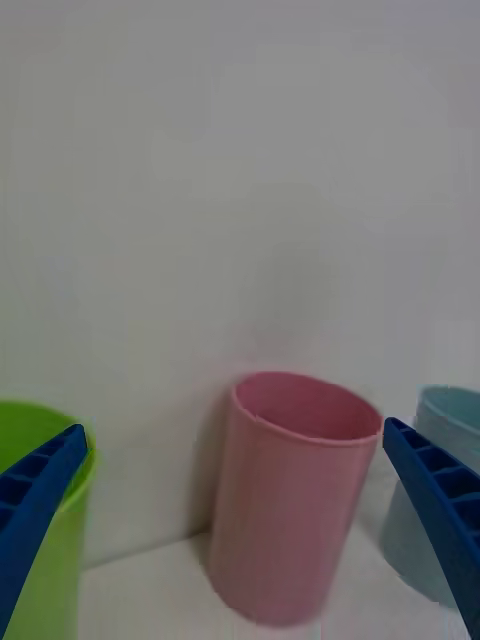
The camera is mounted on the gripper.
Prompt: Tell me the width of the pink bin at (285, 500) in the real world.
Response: 18.5 cm

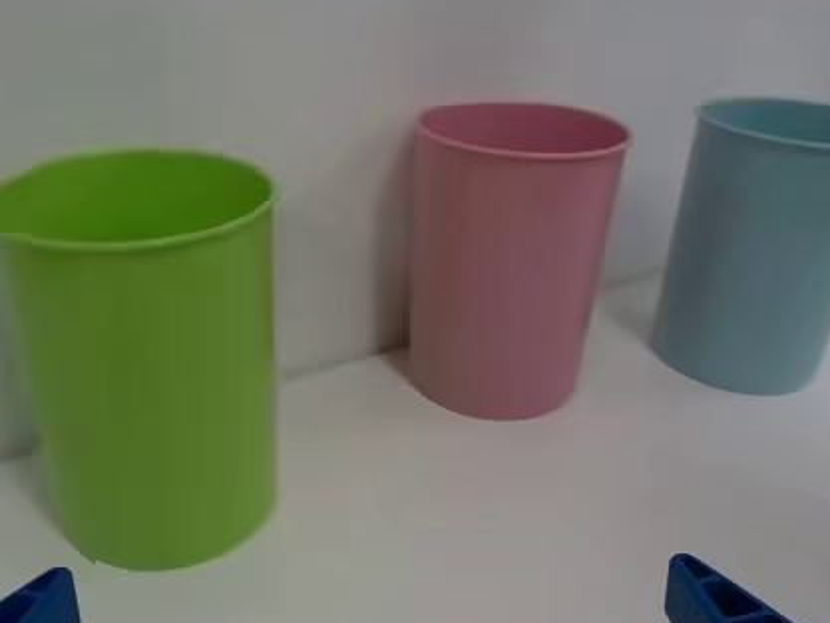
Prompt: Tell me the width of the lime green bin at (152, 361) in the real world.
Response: 14.2 cm

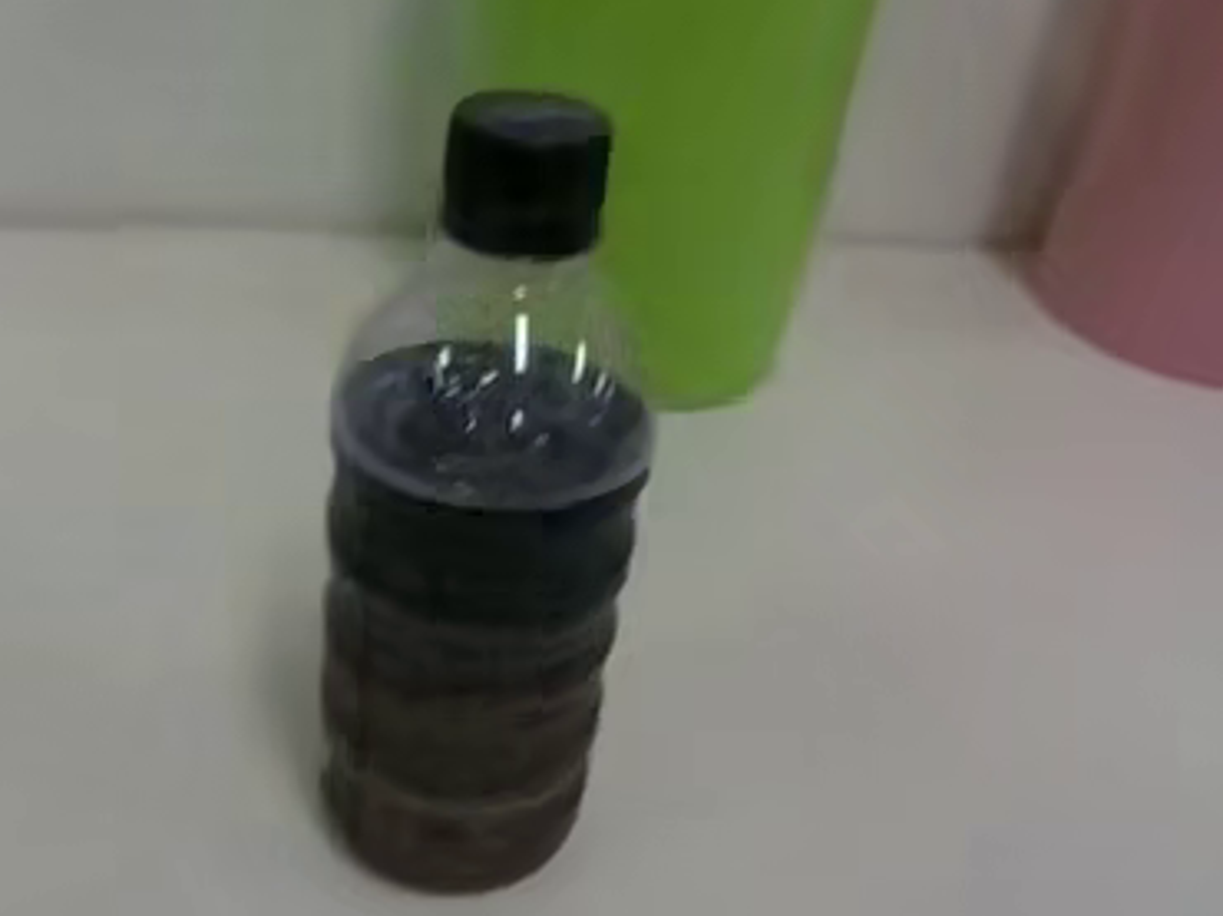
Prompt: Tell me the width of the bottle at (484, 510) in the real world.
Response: 6.3 cm

